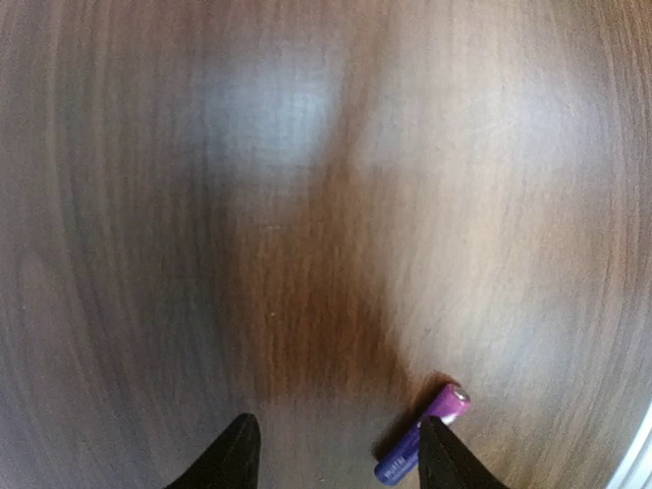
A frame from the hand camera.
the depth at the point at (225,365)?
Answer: 104 millimeters.
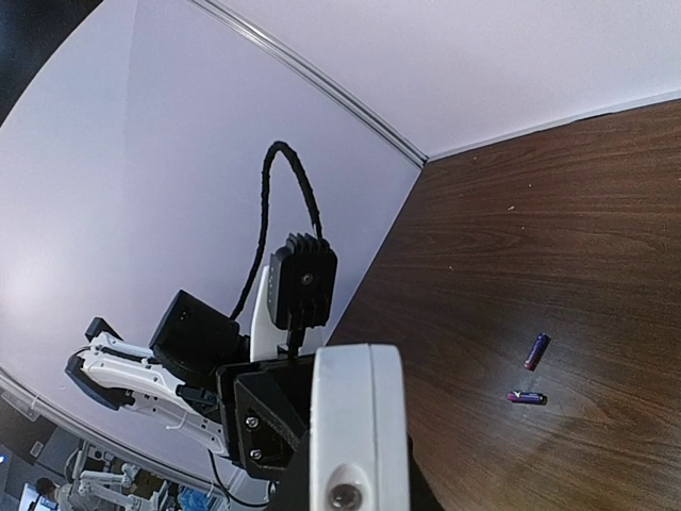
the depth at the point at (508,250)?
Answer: 490 millimeters.
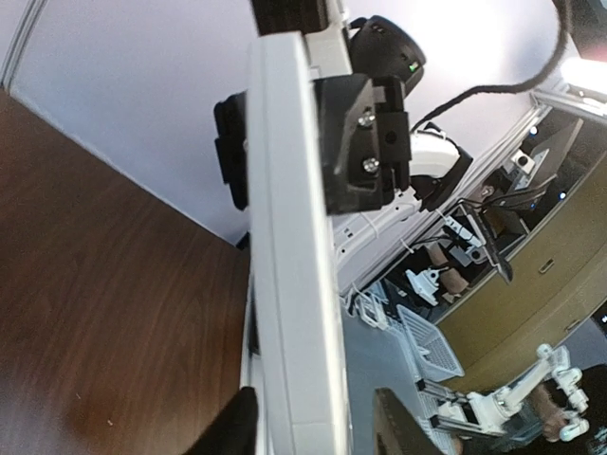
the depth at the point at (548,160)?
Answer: 559 millimeters.
